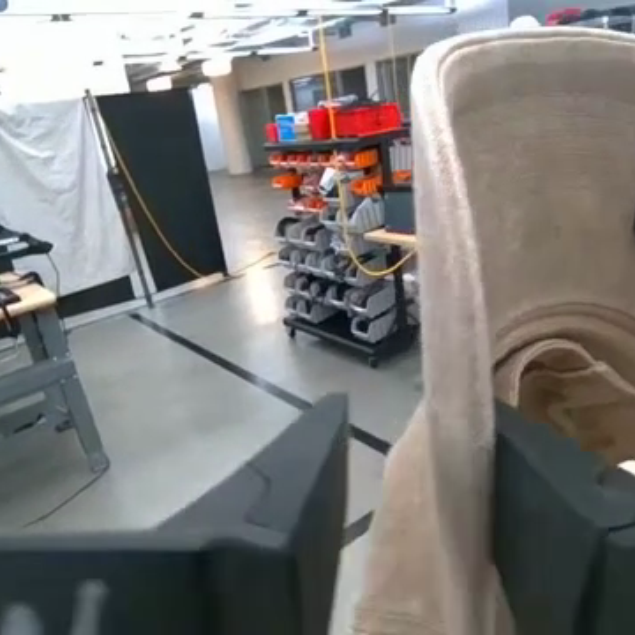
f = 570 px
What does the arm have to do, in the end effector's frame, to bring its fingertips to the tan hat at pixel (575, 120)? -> 4.7 cm right, then 5.4 cm up, then 6.3 cm forward.
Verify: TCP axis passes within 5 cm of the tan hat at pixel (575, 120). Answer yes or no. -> No.
